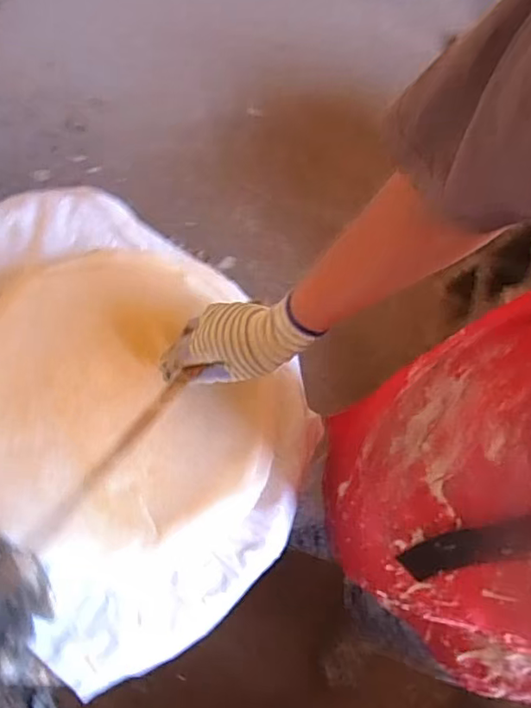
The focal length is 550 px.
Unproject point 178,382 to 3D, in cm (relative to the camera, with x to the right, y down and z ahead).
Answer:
(-10.0, 3.6, 57.2)

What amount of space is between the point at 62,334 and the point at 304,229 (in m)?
0.995

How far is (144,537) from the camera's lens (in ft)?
1.851

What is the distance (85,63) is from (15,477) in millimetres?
1391

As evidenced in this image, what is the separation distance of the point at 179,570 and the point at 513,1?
537mm

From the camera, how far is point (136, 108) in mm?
1539

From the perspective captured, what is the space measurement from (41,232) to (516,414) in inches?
22.44

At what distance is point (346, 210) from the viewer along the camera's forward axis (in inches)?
61.44

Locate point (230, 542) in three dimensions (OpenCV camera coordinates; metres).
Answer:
(-0.049, 0.223, 0.615)

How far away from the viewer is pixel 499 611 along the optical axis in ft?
1.618

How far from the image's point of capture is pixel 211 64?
5.411 ft

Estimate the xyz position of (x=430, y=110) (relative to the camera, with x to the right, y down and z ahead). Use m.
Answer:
(0.077, -0.123, 0.341)

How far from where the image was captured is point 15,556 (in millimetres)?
513

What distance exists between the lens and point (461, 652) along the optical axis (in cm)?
66.9

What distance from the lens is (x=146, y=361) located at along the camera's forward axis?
633mm

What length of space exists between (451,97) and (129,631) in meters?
0.536

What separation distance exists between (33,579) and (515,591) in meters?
0.437

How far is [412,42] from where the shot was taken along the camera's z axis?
181.8 centimetres
